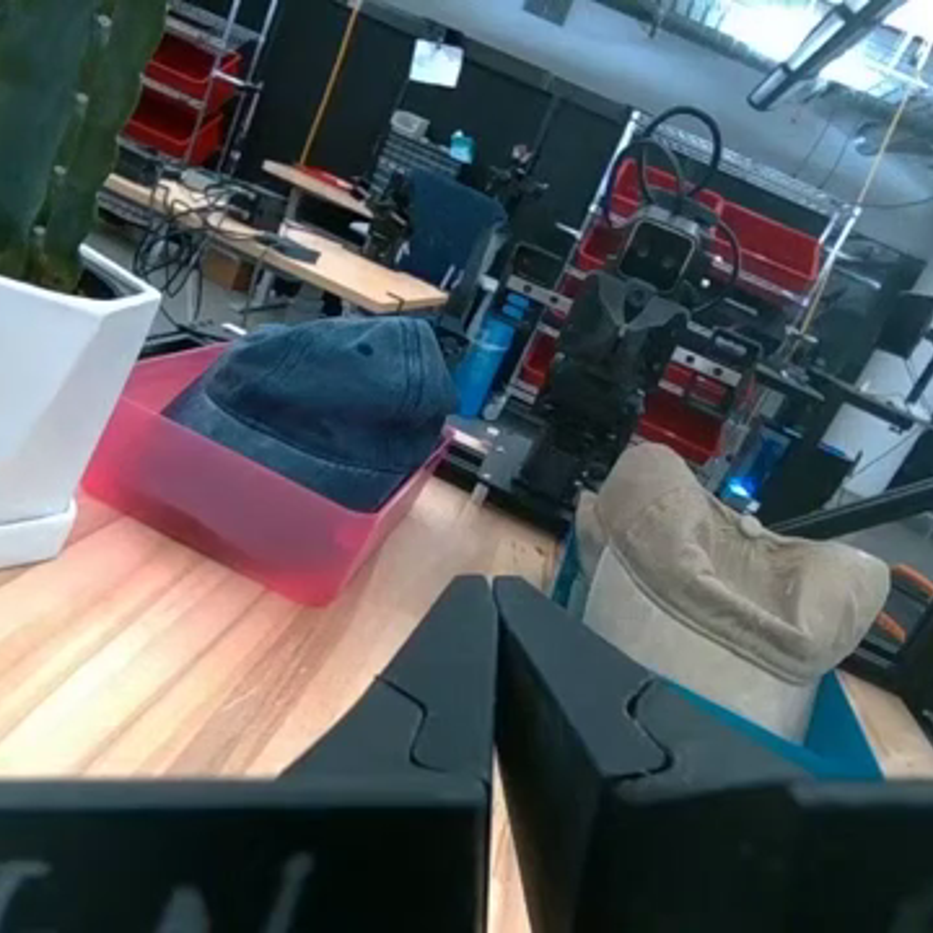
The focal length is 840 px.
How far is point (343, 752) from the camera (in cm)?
6.3
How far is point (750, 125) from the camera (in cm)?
465.5
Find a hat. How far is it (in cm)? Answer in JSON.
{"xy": [325, 397], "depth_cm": 52.4}
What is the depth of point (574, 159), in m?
4.719
